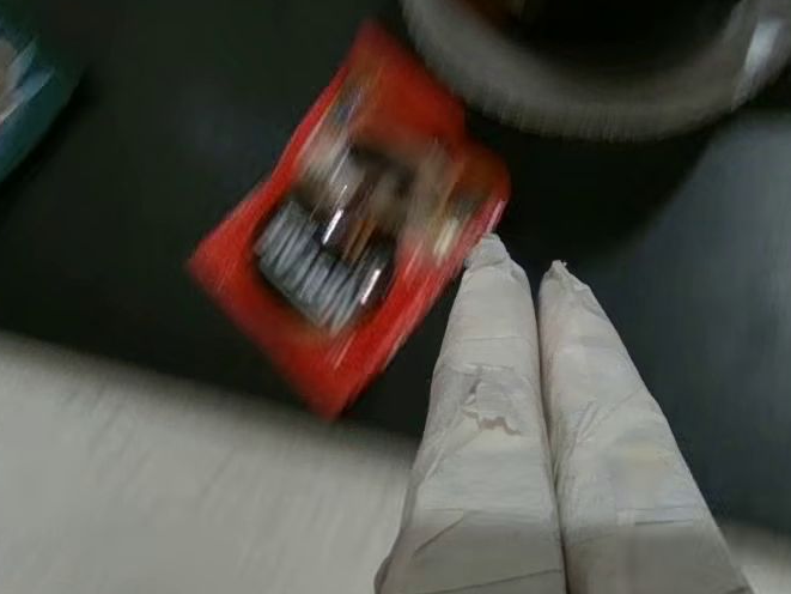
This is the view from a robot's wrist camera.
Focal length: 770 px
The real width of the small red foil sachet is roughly 7.9 cm.
